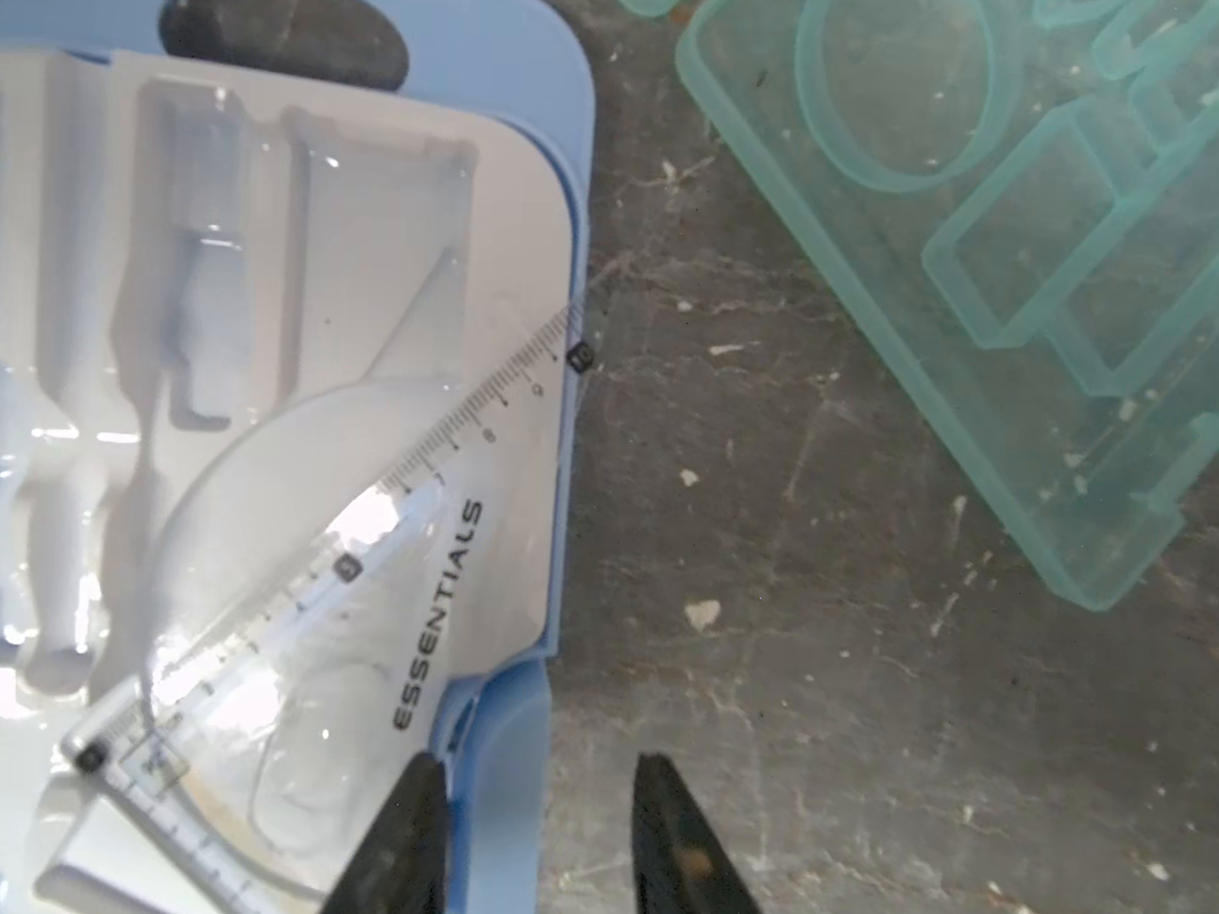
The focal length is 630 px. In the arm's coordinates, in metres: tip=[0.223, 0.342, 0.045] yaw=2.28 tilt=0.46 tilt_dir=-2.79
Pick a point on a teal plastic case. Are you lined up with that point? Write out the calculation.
Teal plastic case: at (1070, 86)
Where the gripper would land: (540, 738)
Error right in the image ≈ 0.121 m
Error up in the image ≈ 0.119 m
Image right, in the arm's axes = (cos(yaw), sin(yaw)) = (cos(2.28), sin(2.28)) = (-0.651, 0.759)
Image up, in the arm's axes = (-sin(yaw), cos(yaw)) = (-0.759, -0.651)
Move = error right × image right + error up × image up = 0.121 × (-0.651, 0.759) + 0.119 × (-0.759, -0.651) = (-0.169, 0.014) m
Goal = tip + move = (0.223, 0.342) + (-0.169, 0.014) = (0.054, 0.356) m
Distance to move = √((-0.169)² + 0.014²) = 0.170 m
Lined up (within 0.02 m)? 0.170 ≥ 0.02, so no
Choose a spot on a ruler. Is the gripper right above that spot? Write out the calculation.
Ruler: at (120, 747)
Where the gripper would land: (540, 738)
Error right in the image ≈ -0.067 m
Error up in the image ≈ 0.001 m
Image right, in the arm's axes = (cos(yaw), sin(yaw)) = (cos(2.28), sin(2.28)) = (-0.651, 0.759)
Image up, in the arm's axes = (-sin(yaw), cos(yaw)) = (-0.759, -0.651)
Move = error right × image right + error up × image up = -0.067 × (-0.651, 0.759) + 0.001 × (-0.759, -0.651) = (0.043, -0.052) m
Goal = tip + move = (0.223, 0.342) + (0.043, -0.052) = (0.266, 0.290) m
Distance to move = √(0.043² + (-0.052)²) = 0.067 m
Lined up (within 0.02 m)? 0.067 ≥ 0.02, so no
